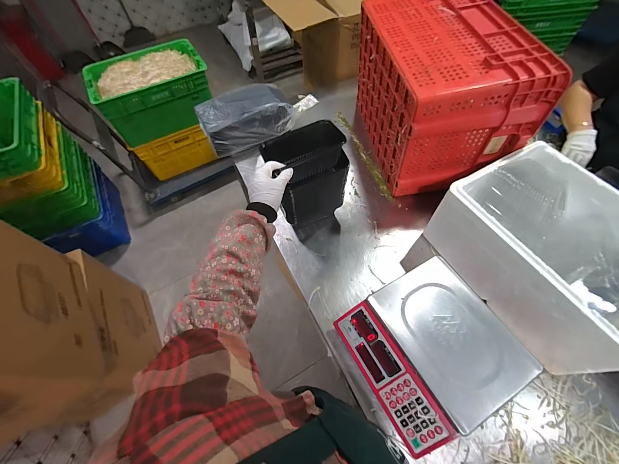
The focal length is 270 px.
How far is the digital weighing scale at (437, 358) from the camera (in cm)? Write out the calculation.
Edges: (391, 282), (484, 421)
True size: about 37.8 cm
Size in the image = sqrt((484 - 391)^2 + (421 - 282)^2) = 167 px
Depth = focal length * true size / size in the image = 270 * 37.8 / 167 = 61.1 cm
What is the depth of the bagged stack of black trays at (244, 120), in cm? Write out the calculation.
Edges: (205, 134), (287, 99)
True size: about 34.3 cm
Size in the image = sqrt((287 - 205)^2 + (134 - 99)^2) = 89 px
Depth = focal length * true size / size in the image = 270 * 34.3 / 89 = 104.1 cm
